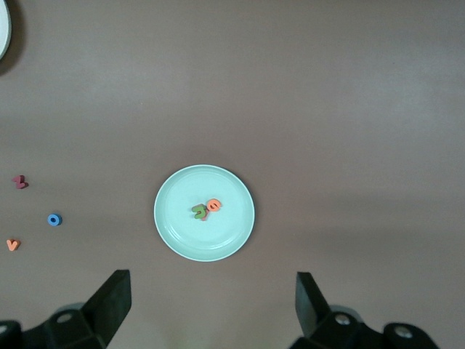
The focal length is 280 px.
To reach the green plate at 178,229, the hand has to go left.
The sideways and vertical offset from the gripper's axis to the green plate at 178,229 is 10.1 centimeters left and 9.9 centimeters down.
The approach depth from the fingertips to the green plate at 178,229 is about 41.0 centimeters.
